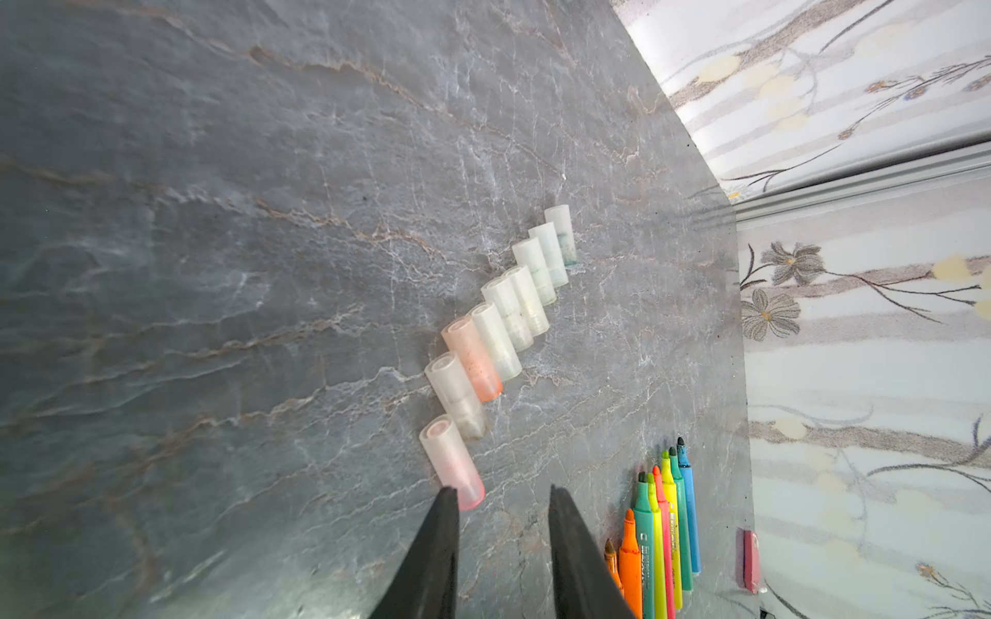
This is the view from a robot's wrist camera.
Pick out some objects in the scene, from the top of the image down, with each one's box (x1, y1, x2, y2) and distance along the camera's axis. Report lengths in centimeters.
white translucent plastic tube: [545, 204, 579, 266]; 21.5 cm
white translucent plastic tube: [529, 223, 568, 288]; 20.2 cm
white translucent plastic tube: [512, 238, 557, 306]; 19.1 cm
white translucent plastic tube: [505, 266, 550, 335]; 18.6 cm
white translucent plastic tube: [481, 276, 534, 352]; 17.1 cm
white translucent plastic tube: [469, 302, 522, 381]; 16.2 cm
white translucent plastic tube: [425, 352, 487, 440]; 14.2 cm
white translucent plastic tube: [419, 415, 485, 511]; 13.9 cm
blue marker: [677, 437, 702, 576]; 33.9 cm
yellow marker: [660, 450, 683, 609]; 30.5 cm
teal marker: [633, 472, 655, 619]; 26.7 cm
orange marker: [618, 509, 643, 619]; 24.7 cm
pink eraser: [744, 531, 761, 594]; 51.0 cm

